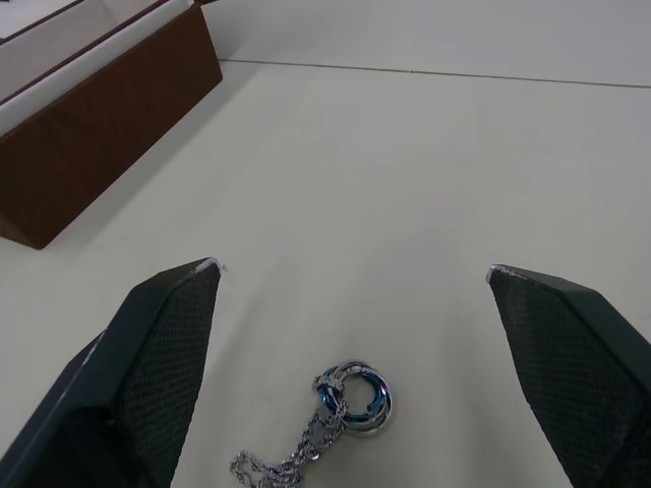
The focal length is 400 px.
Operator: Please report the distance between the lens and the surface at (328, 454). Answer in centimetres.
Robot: approximately 11.6 cm
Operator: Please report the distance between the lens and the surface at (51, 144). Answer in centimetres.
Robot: approximately 18.3 cm
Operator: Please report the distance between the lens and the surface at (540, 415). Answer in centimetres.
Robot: approximately 8.0 cm
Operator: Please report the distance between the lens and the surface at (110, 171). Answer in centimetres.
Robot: approximately 21.5 cm
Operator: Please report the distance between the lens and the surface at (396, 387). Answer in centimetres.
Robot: approximately 12.6 cm
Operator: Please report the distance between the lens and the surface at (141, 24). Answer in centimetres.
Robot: approximately 21.7 cm
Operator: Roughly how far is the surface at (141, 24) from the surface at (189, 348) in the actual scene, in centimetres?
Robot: approximately 21.1 cm
